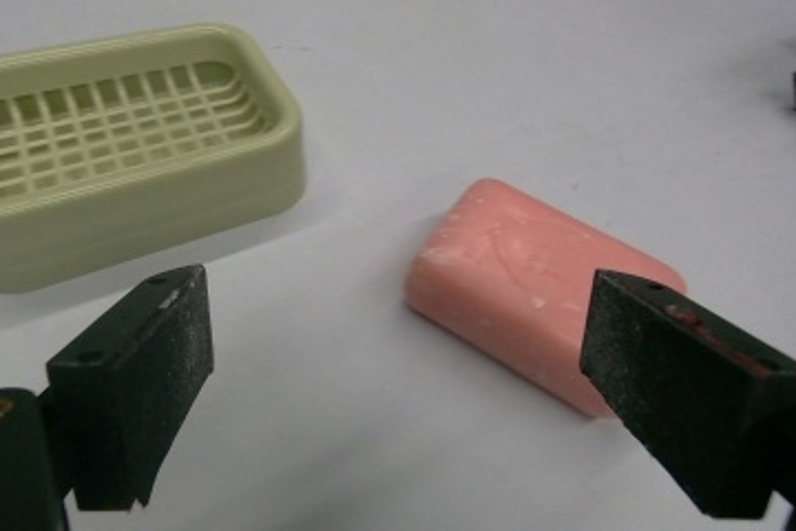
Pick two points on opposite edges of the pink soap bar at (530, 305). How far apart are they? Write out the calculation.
True span: about 5.3 cm
Edges: (498, 359), (582, 221)
Span in the image = sqrt((582 - 498)^2 + (359 - 221)^2) = 162 px
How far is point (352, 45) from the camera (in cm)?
26.1
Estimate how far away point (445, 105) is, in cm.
23.7
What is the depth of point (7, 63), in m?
0.18
